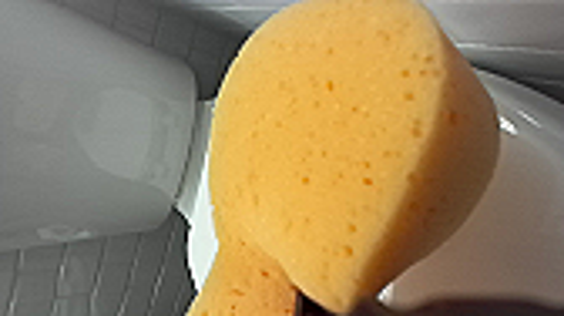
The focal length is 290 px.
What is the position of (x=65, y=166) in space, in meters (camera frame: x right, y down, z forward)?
(-0.310, 0.009, 0.433)

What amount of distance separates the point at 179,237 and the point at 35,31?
587 millimetres

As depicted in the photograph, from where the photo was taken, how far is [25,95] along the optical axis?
0.384m

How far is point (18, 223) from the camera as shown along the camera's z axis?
42.9 cm

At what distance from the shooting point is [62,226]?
18.45 inches

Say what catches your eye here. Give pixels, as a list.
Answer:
- sponge (344,159)

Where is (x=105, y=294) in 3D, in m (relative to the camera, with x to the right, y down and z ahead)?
(-0.433, 0.344, 0.751)

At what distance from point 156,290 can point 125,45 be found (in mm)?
672

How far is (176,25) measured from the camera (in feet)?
2.098

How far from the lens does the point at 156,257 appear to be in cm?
80.3

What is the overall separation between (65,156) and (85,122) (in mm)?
57

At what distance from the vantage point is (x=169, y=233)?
80.4cm

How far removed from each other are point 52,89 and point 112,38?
12.9cm

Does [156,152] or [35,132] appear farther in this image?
[156,152]

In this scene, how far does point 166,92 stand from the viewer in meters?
0.509

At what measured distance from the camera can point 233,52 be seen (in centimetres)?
73.1

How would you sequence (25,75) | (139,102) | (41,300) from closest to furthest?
(25,75) → (139,102) → (41,300)

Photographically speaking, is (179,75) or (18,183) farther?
(179,75)
